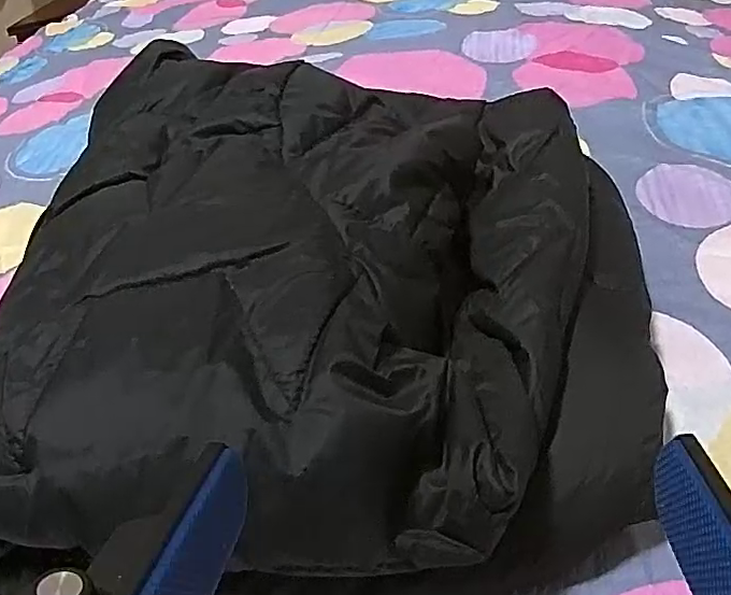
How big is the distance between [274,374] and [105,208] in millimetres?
139

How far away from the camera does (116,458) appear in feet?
0.573

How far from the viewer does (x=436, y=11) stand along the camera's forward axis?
77.1 cm

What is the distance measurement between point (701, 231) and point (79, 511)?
0.363 metres

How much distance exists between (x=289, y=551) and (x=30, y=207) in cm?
42.3

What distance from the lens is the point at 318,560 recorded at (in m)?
0.174

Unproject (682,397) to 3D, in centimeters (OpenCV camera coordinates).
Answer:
(14.4, 4.7, 27.6)

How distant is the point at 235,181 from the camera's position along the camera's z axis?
25.4 centimetres

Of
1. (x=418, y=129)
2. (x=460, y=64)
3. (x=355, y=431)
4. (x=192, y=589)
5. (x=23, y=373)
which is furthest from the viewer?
(x=460, y=64)

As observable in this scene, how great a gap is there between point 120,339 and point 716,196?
375 mm

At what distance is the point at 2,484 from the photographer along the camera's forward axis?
0.180 metres

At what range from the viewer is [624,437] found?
0.719 feet

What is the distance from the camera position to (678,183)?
41.1 centimetres

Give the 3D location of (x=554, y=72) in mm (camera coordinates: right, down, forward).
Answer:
(173, -211, 576)

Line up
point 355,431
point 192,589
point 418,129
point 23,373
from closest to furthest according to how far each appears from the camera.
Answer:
point 192,589 < point 355,431 < point 23,373 < point 418,129

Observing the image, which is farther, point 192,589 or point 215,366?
point 215,366

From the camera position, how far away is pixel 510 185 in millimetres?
287

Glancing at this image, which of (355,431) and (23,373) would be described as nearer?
(355,431)

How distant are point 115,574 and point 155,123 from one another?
0.290m

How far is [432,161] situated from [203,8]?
0.863 meters

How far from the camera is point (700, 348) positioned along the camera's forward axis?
297 millimetres

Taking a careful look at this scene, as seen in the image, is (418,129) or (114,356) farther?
(418,129)

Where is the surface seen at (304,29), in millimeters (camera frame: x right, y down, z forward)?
(-83, -335, 785)
